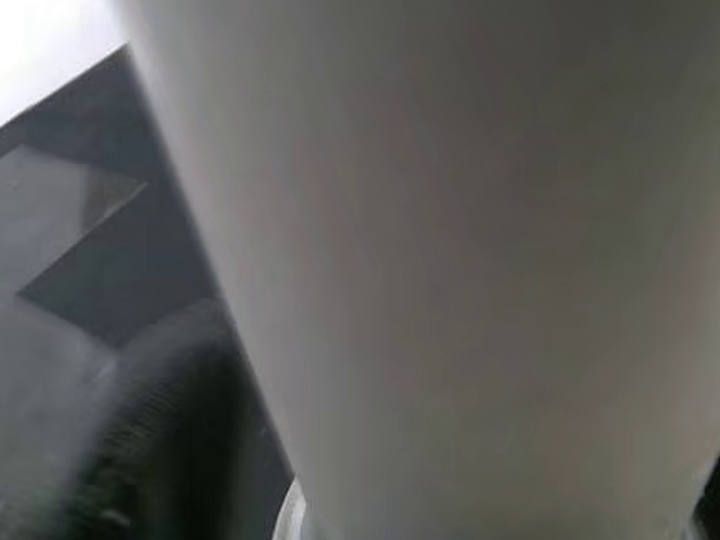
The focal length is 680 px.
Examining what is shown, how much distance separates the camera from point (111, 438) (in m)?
0.063

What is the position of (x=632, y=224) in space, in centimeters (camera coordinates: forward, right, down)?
(4.3, 1.8, -0.3)

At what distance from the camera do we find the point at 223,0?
44mm

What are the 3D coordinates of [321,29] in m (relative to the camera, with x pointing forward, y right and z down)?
(0.042, -0.002, -0.015)

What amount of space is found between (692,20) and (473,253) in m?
0.019

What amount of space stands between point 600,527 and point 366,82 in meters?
0.042

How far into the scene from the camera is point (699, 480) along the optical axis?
0.204 feet

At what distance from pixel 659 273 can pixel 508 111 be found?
0.015 metres

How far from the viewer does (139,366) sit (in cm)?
7.2

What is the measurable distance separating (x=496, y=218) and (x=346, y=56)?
0.014 m

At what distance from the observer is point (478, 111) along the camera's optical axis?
41mm

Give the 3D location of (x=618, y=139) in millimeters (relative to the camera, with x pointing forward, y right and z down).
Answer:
(41, 16, -8)

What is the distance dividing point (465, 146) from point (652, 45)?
1.2cm

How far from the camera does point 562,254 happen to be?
0.044m

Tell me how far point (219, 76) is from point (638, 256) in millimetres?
31

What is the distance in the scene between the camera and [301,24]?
42mm

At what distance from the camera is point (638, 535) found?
0.198 ft

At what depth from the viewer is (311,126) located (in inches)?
1.78
